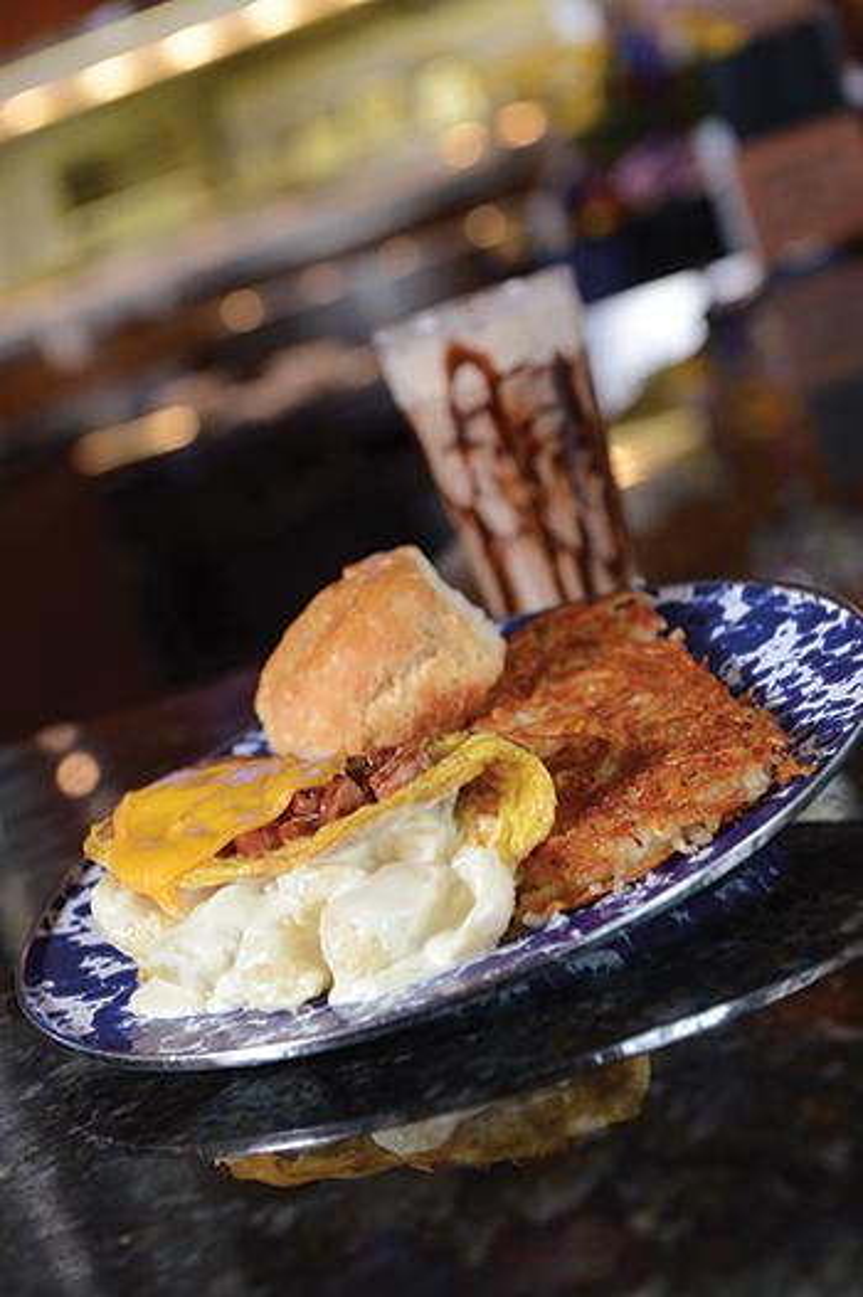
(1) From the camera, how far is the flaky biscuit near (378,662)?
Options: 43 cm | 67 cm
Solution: 67 cm
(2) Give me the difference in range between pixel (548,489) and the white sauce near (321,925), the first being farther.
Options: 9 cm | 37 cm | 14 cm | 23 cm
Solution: 37 cm
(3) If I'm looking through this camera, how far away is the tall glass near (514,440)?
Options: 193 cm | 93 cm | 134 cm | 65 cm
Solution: 93 cm
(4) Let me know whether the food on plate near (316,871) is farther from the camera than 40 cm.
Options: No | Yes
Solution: Yes
